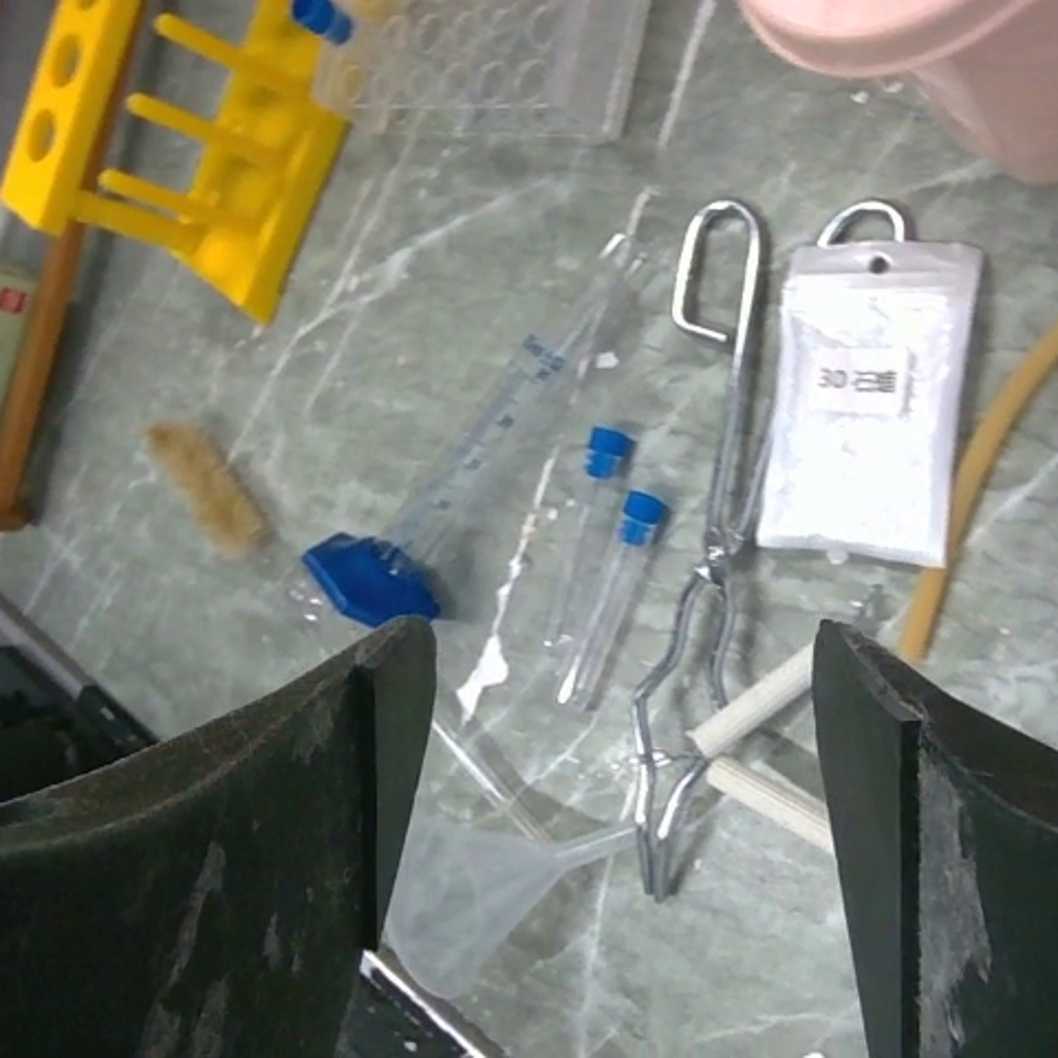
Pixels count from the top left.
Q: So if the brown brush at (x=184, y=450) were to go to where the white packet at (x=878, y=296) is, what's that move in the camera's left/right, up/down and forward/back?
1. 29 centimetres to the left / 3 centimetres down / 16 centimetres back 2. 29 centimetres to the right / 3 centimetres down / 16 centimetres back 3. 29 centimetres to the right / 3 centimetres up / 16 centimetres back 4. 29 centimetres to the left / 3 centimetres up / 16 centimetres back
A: 3
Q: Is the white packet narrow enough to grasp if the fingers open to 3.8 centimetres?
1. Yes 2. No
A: 2
